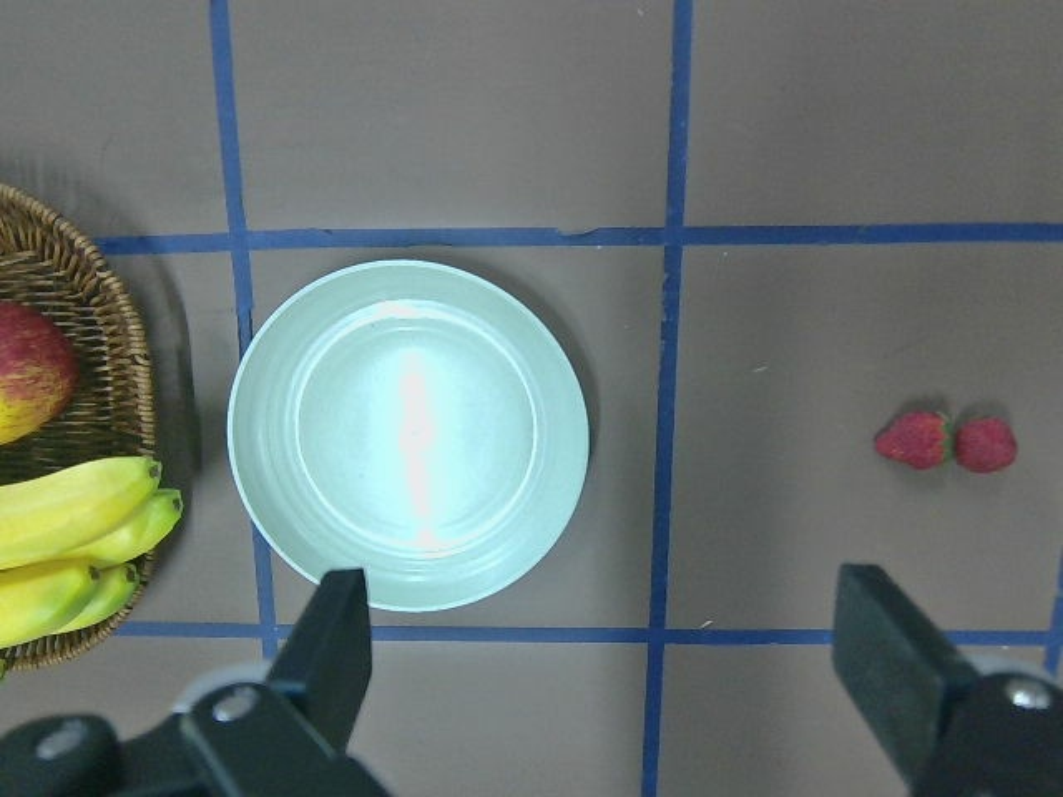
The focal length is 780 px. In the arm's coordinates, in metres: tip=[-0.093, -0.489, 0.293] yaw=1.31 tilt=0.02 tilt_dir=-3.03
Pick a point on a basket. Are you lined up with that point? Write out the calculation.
Basket: at (53, 269)
Going straight down, the gripper lands at: (579, 370)
Gap right in the image ≈ -0.292 m
Gap up in the image ≈ 0.060 m
Image right, in the arm's axes = (cos(yaw), sin(yaw)) = (cos(1.31), sin(1.31)) = (0.258, 0.966)
Image up, in the arm's axes = (-sin(yaw), cos(yaw)) = (-0.966, 0.258)
Move = gap right × image right + gap up × image up = -0.292 × (0.258, 0.966) + 0.060 × (-0.966, 0.258) = (-0.133, -0.267) m
Goal = tip + move = (-0.093, -0.489) + (-0.133, -0.267) = (-0.226, -0.756) m
Distance to move = √((-0.133)² + (-0.267)²) = 0.298 m
Lined up (within 0.02 m)? 0.298 ≥ 0.02, so no
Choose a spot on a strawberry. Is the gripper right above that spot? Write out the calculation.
Strawberry: at (917, 439)
Going straight down, the gripper lands at: (579, 370)
Gap right in the image ≈ 0.180 m
Gap up in the image ≈ -0.036 m
Image right, in the arm's axes = (cos(yaw), sin(yaw)) = (cos(1.31), sin(1.31)) = (0.258, 0.966)
Image up, in the arm's axes = (-sin(yaw), cos(yaw)) = (-0.966, 0.258)
Move = gap right × image right + gap up × image up = 0.180 × (0.258, 0.966) + (-0.036) × (-0.966, 0.258) = (0.081, 0.165) m
Goal = tip + move = (-0.093, -0.489) + (0.081, 0.165) = (-0.012, -0.324) m
Distance to move = √(0.081² + 0.165²) = 0.184 m
Lined up (within 0.02 m)? 0.184 ≥ 0.02, so no
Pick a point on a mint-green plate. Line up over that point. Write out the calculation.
Mint-green plate: at (407, 414)
Going straight down, the gripper lands at: (579, 370)
Gap right in the image ≈ -0.098 m
Gap up in the image ≈ -0.024 m
Image right, in the arm's axes = (cos(yaw), sin(yaw)) = (cos(1.31), sin(1.31)) = (0.258, 0.966)
Image up, in the arm's axes = (-sin(yaw), cos(yaw)) = (-0.966, 0.258)
Move = gap right × image right + gap up × image up = -0.098 × (0.258, 0.966) + (-0.024) × (-0.966, 0.258) = (-0.002, -0.101) m
Goal = tip + move = (-0.093, -0.489) + (-0.002, -0.101) = (-0.095, -0.590) m
Distance to move = √((-0.002)² + (-0.101)²) = 0.101 m
Lined up before moving (within 0.02 m)? 0.101 ≥ 0.02, so no
